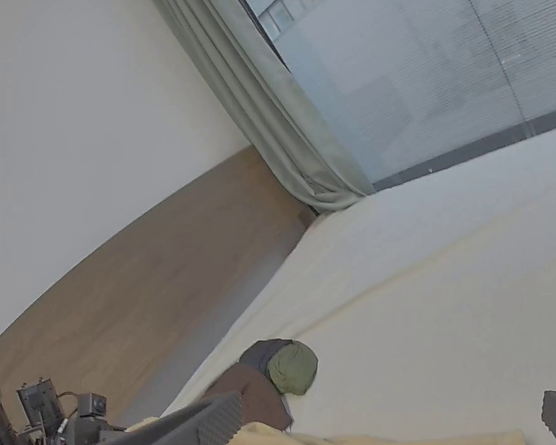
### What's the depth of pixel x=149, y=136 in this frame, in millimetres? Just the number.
1304

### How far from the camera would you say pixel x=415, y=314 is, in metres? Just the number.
0.556

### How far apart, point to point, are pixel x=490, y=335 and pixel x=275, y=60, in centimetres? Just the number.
127.9

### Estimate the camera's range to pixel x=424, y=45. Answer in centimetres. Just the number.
104.5

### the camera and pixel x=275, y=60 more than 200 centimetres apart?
nope

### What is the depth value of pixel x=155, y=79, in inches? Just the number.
54.8

